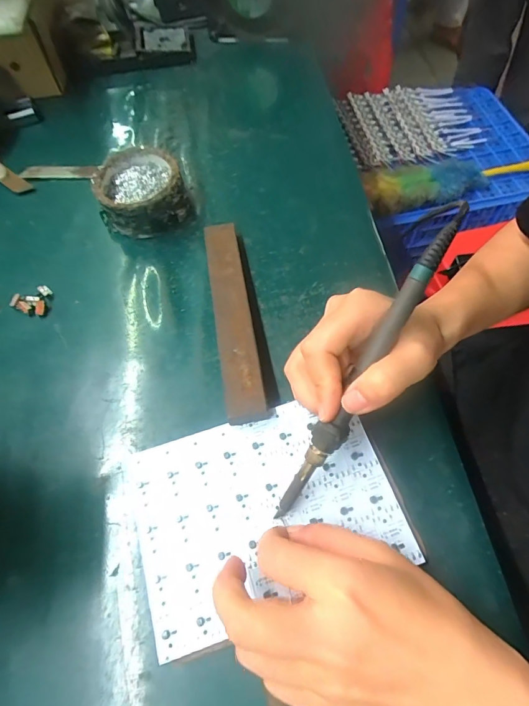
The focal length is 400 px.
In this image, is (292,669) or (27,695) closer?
(292,669)

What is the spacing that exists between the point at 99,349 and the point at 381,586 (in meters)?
0.275

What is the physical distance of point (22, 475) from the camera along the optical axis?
30.2 cm

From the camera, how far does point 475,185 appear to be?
0.856 metres

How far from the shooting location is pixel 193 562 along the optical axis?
257 millimetres

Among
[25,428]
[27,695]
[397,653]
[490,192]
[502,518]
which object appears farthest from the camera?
[490,192]

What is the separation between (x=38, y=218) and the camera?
41.9 cm

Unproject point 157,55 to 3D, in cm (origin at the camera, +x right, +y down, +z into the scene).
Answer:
(-13.9, -38.6, 52.4)

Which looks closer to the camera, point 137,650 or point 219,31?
point 137,650

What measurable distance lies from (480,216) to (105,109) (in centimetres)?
76.1

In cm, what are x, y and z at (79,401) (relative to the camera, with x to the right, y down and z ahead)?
(-14.9, 3.9, 32.5)

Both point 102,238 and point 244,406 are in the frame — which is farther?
point 102,238

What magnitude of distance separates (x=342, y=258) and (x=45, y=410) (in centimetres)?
28.8

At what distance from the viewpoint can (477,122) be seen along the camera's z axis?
0.973 m

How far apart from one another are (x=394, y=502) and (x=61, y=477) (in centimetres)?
23.9

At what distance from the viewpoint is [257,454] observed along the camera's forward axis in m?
0.287

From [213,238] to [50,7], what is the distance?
35.9cm

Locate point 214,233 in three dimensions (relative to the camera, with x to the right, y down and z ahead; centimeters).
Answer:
(-4.7, -11.2, 37.9)

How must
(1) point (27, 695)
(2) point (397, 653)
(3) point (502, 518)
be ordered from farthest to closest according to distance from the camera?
(3) point (502, 518), (1) point (27, 695), (2) point (397, 653)

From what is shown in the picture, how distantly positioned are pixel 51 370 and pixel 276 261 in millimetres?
220

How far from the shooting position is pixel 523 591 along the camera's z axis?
0.369m

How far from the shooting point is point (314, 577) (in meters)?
0.192

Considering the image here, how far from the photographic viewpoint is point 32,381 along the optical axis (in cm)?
33.6
